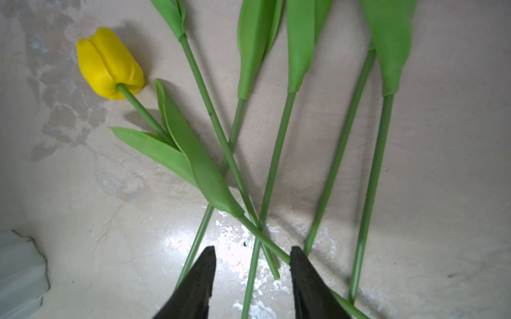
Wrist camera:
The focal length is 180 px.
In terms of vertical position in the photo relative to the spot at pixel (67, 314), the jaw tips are further up.
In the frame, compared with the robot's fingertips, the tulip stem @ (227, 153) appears higher.
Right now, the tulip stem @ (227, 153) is 6.7 centimeters from the gripper tips.
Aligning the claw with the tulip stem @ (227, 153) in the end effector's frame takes 1.7 centimeters to the left and 3.1 centimeters up.
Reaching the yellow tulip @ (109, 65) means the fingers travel 9.4 centimeters to the left, 8.5 centimeters up and 7.2 centimeters forward.
